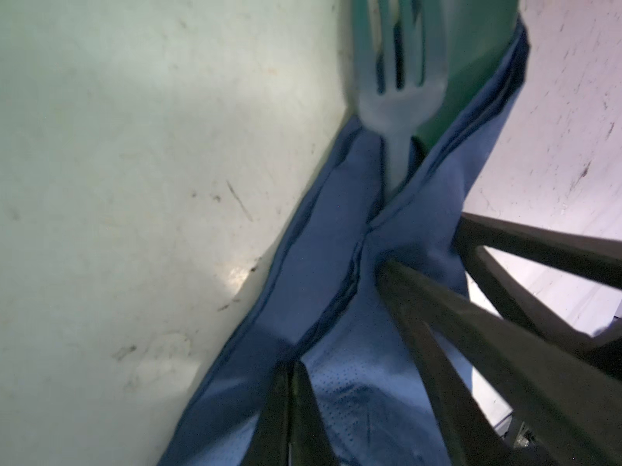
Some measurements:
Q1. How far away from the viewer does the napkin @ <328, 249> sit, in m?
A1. 0.090

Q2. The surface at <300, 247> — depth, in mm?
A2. 84

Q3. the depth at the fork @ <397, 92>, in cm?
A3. 7.6

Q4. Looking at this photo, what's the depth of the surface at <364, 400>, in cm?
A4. 12.1

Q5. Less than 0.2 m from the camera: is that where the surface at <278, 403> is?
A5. yep

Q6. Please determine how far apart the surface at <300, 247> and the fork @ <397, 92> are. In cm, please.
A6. 5.1

